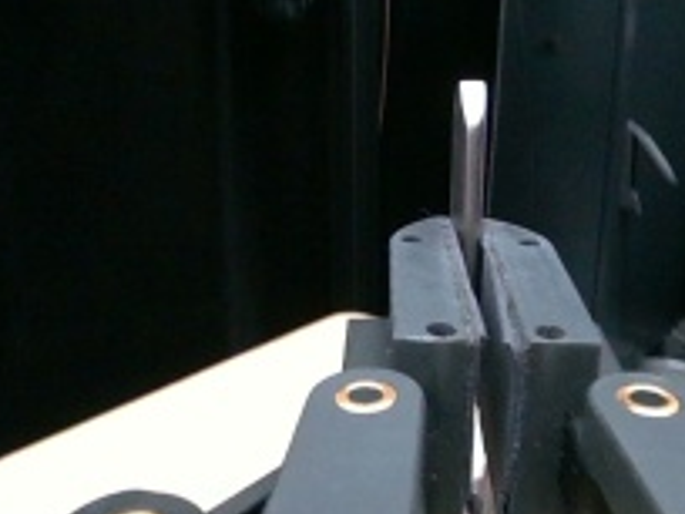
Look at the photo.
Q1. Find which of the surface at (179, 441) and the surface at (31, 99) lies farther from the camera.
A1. the surface at (31, 99)

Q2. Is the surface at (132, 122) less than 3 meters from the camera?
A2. yep

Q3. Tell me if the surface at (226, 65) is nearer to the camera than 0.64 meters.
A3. nope

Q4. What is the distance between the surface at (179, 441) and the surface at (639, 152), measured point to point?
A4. 1.29 meters

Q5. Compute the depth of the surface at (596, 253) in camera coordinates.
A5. 1.53 meters

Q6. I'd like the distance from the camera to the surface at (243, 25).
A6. 1.38 meters

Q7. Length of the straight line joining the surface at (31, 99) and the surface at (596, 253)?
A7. 1.11 meters

